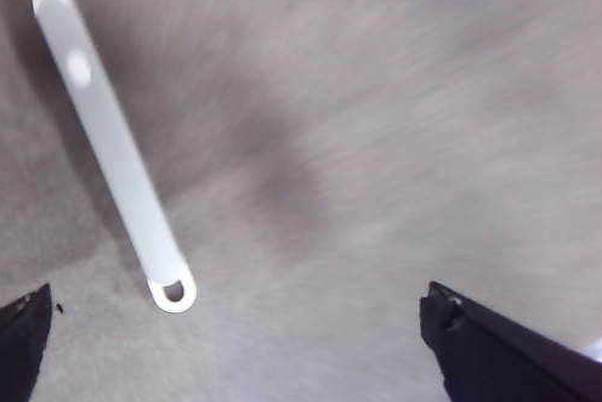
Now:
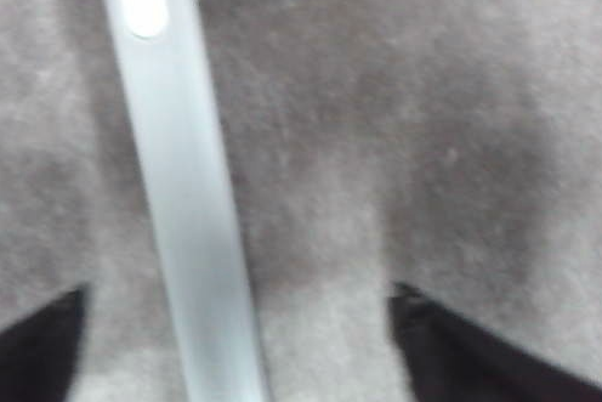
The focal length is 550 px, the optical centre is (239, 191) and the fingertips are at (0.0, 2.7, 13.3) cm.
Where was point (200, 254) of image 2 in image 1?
[123, 160]
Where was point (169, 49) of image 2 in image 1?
[94, 89]
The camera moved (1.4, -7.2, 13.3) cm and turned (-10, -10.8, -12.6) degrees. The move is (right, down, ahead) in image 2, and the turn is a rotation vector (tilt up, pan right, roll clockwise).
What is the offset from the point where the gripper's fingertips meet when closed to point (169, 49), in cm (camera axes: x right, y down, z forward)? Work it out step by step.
Match in image 1: (94, 89)
Lens distortion: small
With the camera's turn undone = (94, 89) rotated by (10, 10.8, 12.6) degrees = (232, -29)
Disparity in y = -29 − 49 = -78 px
Pixels from centre = -29 − 191 = -220 px
Depth = (focal length × move down − pixels from centre × move ahead) / disparity = (550 × (-7.2) − (-220) × 13.3) / (-78) = (-3960 − (-2926)) / (-78) = -1034 / (-78) = 13.3 cm
Right of the camera = (x − centre x) × depth / focal length = (169 − 239) × 13.3 / 550 = -1.7 cm
Down from the camera = (y − centre y) × depth / focal length = (49 − 191) × 13.3 / 550 = -3.4 cm
Offset = (right, down, depth) − fingertips = (-1.7, -3.4, 13.3) − (0.0, 2.7, 13.3) = (-1.7, -6.1, 0.0) cm
Would the fingertips close on that exact spot? no
